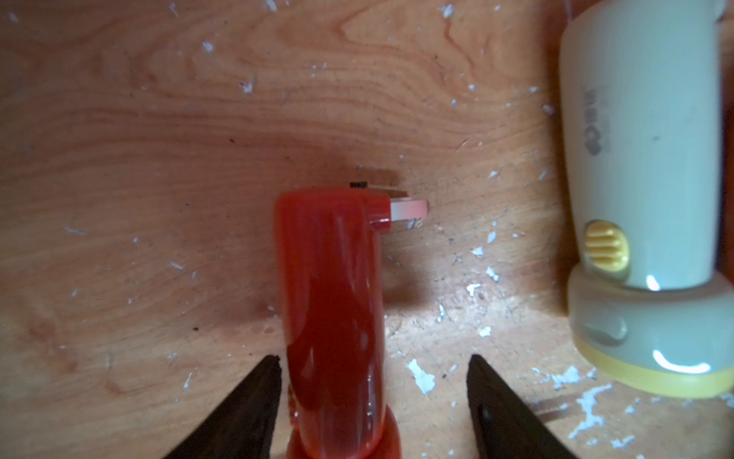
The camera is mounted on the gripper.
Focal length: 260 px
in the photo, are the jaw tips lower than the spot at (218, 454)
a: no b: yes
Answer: a
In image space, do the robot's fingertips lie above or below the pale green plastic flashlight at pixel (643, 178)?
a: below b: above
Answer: a
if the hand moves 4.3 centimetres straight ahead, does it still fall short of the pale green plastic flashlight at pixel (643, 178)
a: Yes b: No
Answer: b
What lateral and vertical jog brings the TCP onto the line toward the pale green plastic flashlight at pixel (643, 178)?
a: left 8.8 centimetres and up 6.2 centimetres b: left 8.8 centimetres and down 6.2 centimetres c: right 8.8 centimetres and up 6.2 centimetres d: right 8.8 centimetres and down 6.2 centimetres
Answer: c
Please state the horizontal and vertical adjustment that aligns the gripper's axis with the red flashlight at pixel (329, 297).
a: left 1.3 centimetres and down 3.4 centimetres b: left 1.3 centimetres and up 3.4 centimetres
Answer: b
